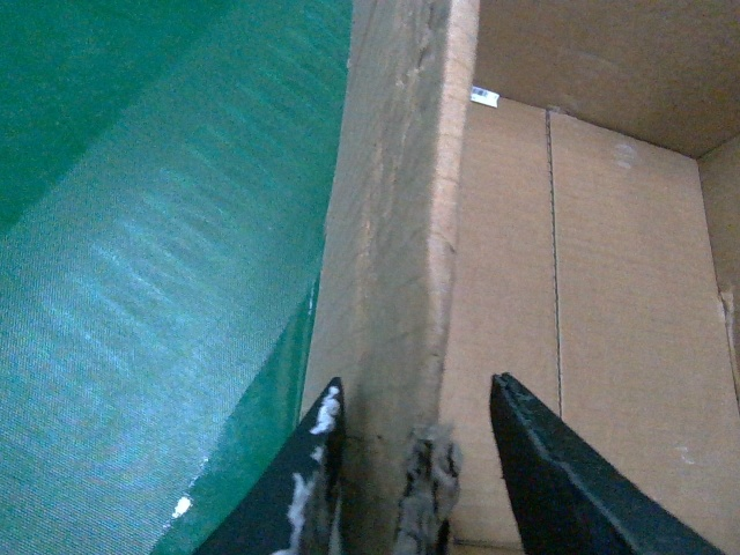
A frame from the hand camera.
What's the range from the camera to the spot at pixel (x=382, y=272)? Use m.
The depth is 0.102 metres.
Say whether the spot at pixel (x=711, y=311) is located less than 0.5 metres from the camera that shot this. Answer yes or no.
Yes.
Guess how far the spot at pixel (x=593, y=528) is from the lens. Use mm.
The depth is 67 millimetres.
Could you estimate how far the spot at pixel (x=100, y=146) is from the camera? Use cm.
I'd say 27.0 centimetres.
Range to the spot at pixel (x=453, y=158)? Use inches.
3.1 inches, roughly.
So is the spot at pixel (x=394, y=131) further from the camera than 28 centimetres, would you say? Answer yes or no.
No.
